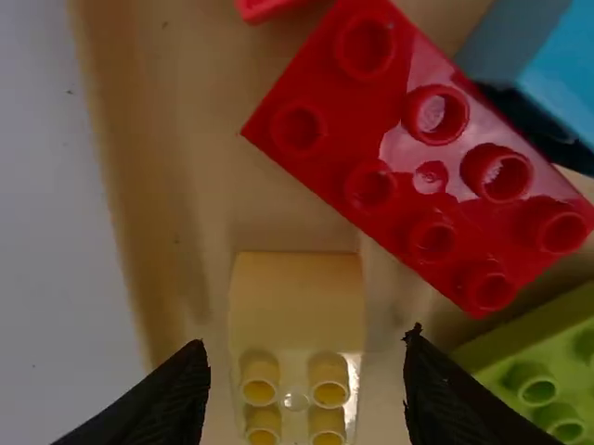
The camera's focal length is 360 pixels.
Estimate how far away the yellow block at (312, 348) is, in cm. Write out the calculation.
Actual size ~ 3.2 cm
Edge pixels: (229, 348), (362, 348)
Size in the image = 362 - 229 = 133 px
Depth = focal length * actual size / size in the image = 360 * 3.2 / 133 = 8.7 cm
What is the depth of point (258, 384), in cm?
8.9
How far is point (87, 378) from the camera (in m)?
0.127
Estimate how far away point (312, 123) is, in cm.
6.6
